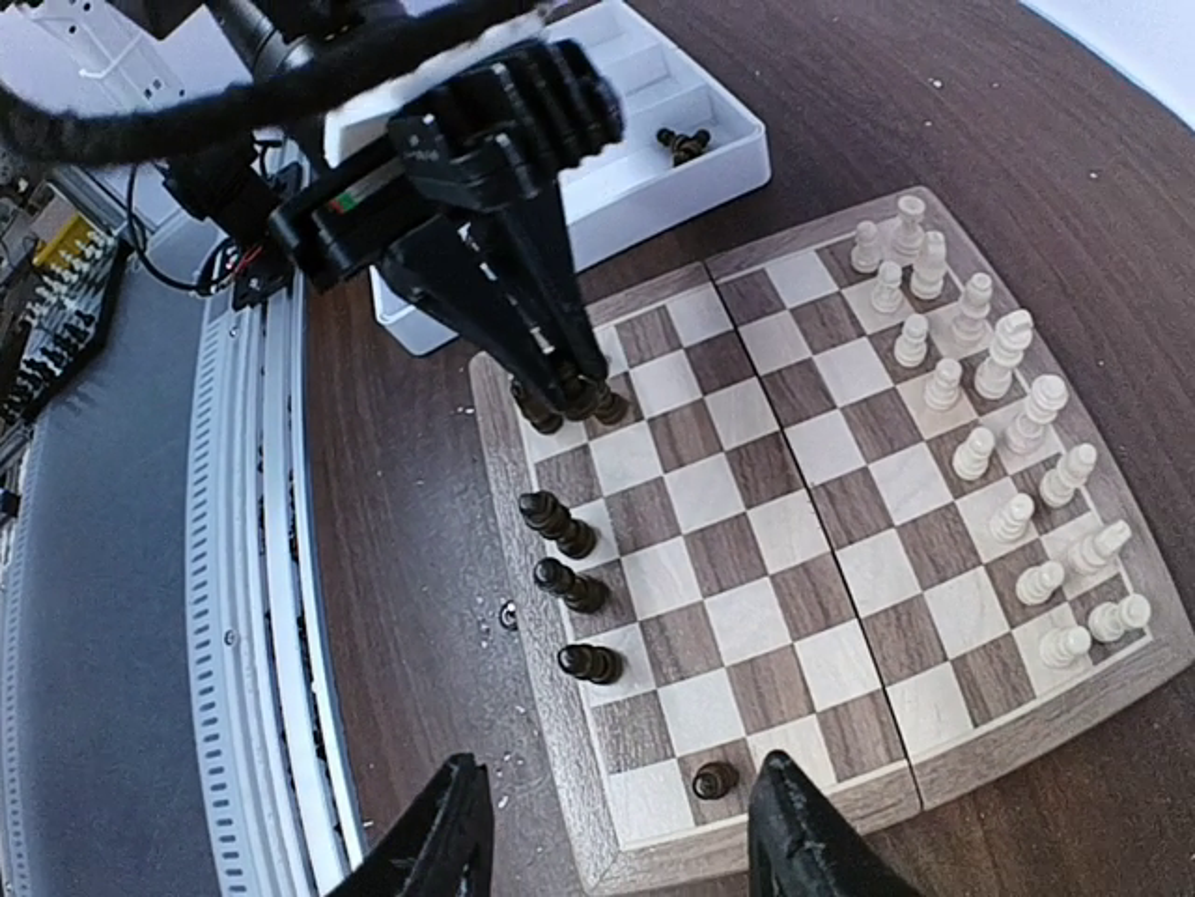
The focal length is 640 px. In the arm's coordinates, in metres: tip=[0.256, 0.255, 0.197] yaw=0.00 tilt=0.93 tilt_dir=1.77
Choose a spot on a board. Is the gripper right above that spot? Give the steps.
Board: pixel (811, 580)
Where the gripper would land: (721, 763)
Gap right in the picture ≈ 0.041 m
Gap up in the picture ≈ 0.072 m
Picture right, in the arm's axes = (cos(yaw), sin(yaw)) = (cos(0.00), sin(0.00)) = (1.000, 0.000)
Picture up, in the arm's axes = (-sin(yaw), cos(yaw)) = (0.000, 1.000)
Move = gap right * picture right + gap up * picture up = 0.041 * (1.000, 0.000) + 0.072 * (0.000, 1.000) = (0.041, 0.072) m
Target = tip + move = (0.256, 0.255) + (0.041, 0.072) = (0.297, 0.327) m
Length of the move = sqrt(0.041^2 + 0.072^2) = 0.083 m
Lined up (within 0.02 m)? 0.083 >= 0.02, so no
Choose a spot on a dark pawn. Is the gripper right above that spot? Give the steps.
Dark pawn: pixel (590, 664)
Where the gripper would land: (721, 763)
Gap right in the picture ≈ -0.045 m
Gap up in the picture ≈ 0.040 m
Picture right, in the arm's axes = (cos(yaw), sin(yaw)) = (cos(0.00), sin(0.00)) = (1.000, 0.000)
Picture up, in the arm's axes = (-sin(yaw), cos(yaw)) = (0.000, 1.000)
Move = gap right * picture right + gap up * picture up = -0.045 * (1.000, 0.000) + 0.040 * (0.000, 1.000) = (-0.045, 0.040) m
Target = tip + move = (0.256, 0.255) + (-0.045, 0.040) = (0.211, 0.295) m
Length of the move = sqrt((-0.045)^2 + 0.040^2) = 0.060 m
Lined up (within 0.02 m)? 0.060 >= 0.02, so no
